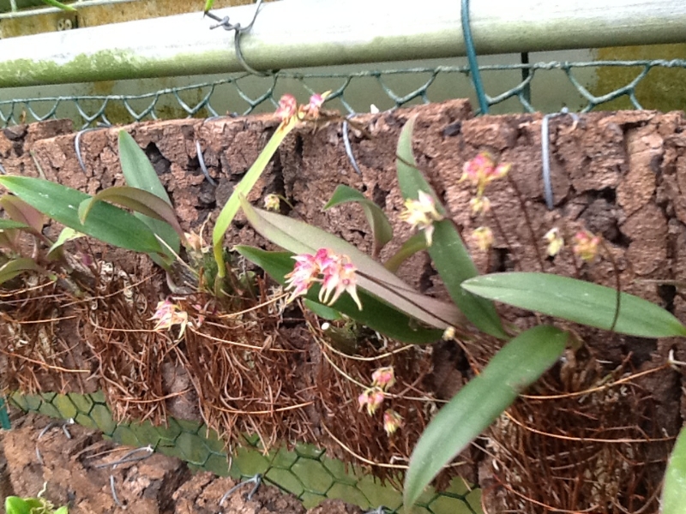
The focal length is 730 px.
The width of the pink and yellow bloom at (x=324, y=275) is 4 centimetres.
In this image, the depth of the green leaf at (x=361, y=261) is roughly 45 centimetres.
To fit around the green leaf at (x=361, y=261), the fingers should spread 2 centimetres.
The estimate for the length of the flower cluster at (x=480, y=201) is 6 centimetres.
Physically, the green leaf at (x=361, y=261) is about 15 centimetres in length.
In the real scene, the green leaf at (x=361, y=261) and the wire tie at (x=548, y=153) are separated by 13 centimetres, point to point.
